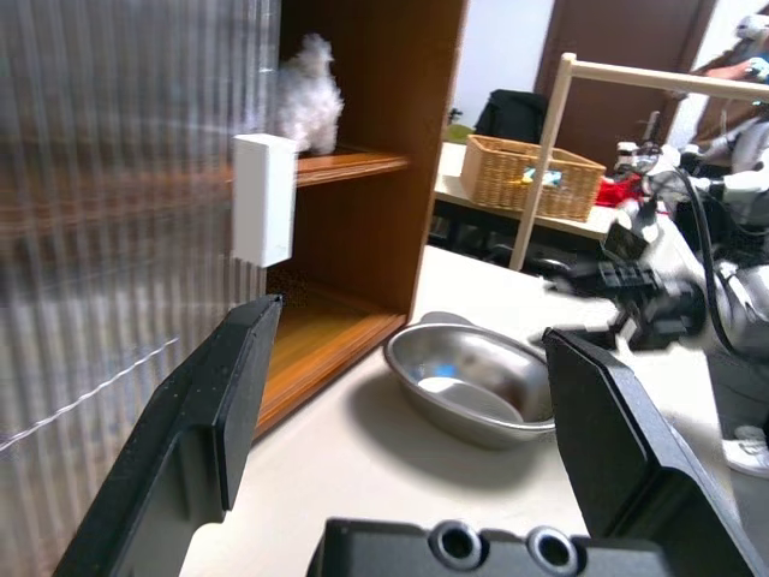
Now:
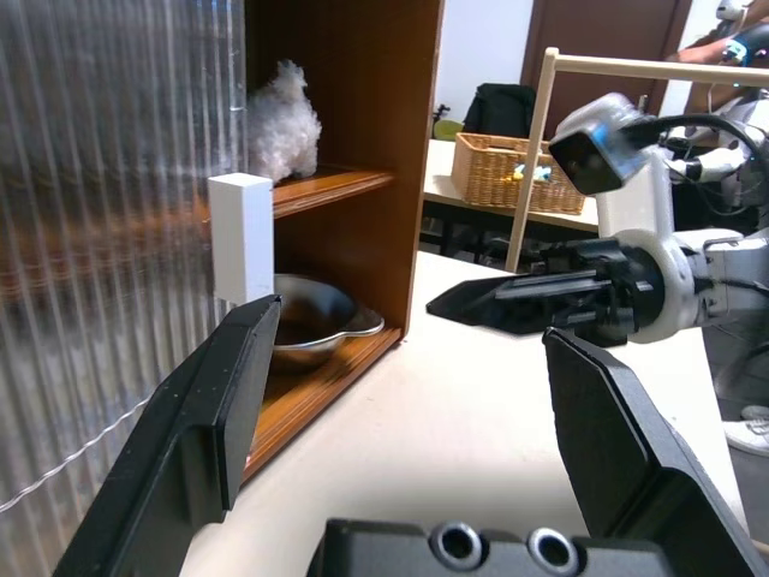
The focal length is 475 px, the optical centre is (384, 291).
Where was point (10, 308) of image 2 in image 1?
[38, 239]
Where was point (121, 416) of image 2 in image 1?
[134, 364]
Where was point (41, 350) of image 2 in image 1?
[64, 286]
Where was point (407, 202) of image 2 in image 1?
[421, 188]
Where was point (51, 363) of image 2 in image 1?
[71, 300]
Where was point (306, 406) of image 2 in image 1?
[311, 380]
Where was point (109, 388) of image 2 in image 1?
[125, 334]
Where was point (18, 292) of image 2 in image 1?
[47, 224]
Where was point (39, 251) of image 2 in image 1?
[69, 186]
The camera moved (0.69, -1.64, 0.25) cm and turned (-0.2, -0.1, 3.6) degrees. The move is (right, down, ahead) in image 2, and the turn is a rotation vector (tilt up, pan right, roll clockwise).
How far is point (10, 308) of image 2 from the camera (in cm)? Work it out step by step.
In image 1: (38, 239)
Lens distortion: too large to triangulate
Estimated depth ≈ 15.5 cm
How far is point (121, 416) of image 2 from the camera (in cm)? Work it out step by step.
In image 1: (134, 364)
Lens distortion: small
With the camera's turn undone = (134, 364) rotated by (0.2, 0.1, -3.6) degrees = (140, 378)
Parallax in y = 378 - 416 = -38 px
Pixels from centre = 378 - 291 = 87 px
Depth = (focal length × move down - pixels from centre × move ahead) / parallax = (475 × (-1.64) - 87 × 0.25) / (-38) = (-779 - 21.75) / (-38) = -800.75 / (-38) = 21.1 cm
